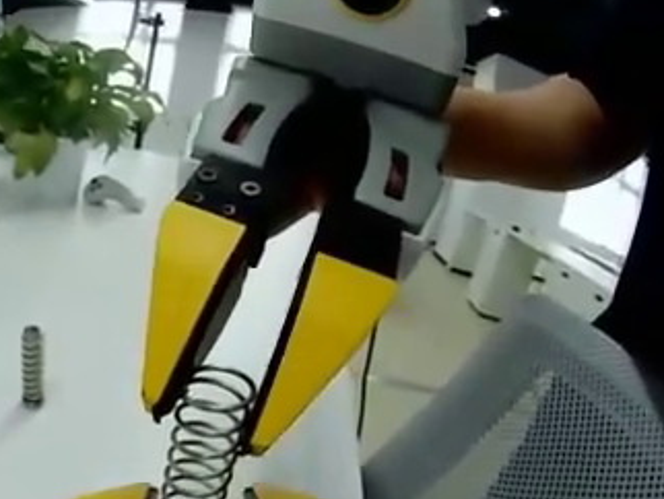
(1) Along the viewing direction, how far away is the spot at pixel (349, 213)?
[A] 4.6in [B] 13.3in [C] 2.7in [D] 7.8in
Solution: [A]
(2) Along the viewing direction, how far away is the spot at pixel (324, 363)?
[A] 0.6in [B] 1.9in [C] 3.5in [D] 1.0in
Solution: [C]
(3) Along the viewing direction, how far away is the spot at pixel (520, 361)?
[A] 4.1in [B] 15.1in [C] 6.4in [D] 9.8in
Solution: [D]
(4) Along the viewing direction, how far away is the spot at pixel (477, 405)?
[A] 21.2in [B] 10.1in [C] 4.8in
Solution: [B]
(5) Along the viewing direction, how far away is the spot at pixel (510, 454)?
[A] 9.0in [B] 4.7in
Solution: [A]
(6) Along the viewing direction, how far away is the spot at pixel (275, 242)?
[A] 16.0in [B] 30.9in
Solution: [B]
